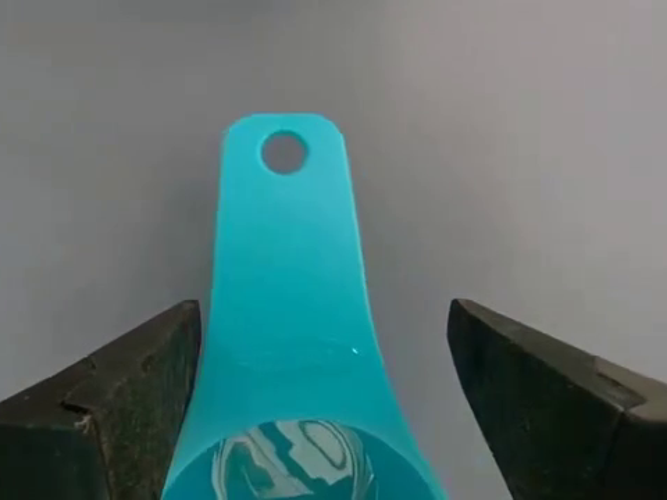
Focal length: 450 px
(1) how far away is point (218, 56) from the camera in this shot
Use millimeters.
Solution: Close to 135 millimeters.
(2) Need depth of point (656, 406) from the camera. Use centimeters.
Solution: Its depth is about 6.6 centimeters.
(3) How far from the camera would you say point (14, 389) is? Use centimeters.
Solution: The camera is 13.1 centimeters from point (14, 389).
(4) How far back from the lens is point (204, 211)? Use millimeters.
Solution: About 136 millimeters.
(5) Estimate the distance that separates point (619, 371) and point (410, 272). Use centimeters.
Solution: I get 7.2 centimeters.
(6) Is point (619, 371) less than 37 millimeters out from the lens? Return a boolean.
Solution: False
